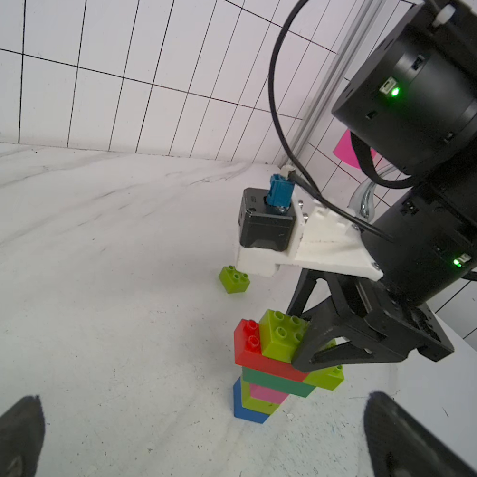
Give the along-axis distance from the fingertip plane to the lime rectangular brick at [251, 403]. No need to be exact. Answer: Close to 0.13 m.
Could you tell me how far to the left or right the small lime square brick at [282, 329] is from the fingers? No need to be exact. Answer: Around 0.07 m to the right.
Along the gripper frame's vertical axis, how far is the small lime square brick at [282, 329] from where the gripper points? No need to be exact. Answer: It's 0.10 m down in the gripper's frame.
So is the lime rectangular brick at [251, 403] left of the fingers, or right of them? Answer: Looks like right.
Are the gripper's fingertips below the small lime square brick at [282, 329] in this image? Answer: Yes.
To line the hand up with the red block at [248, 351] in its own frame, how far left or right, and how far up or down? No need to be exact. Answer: To line the gripper up with the red block at [248, 351] in its own frame, it should move 0.04 m to the right and 0.11 m down.
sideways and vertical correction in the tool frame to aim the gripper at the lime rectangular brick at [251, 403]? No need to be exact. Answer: Shift 0.05 m to the right and 0.18 m down.
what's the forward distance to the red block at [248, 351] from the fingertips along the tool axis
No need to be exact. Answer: 0.13 m more.
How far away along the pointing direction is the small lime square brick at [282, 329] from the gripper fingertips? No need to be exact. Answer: It's 0.13 m.
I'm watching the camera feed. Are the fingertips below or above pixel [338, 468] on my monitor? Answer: In the photo, the fingertips are above pixel [338, 468].
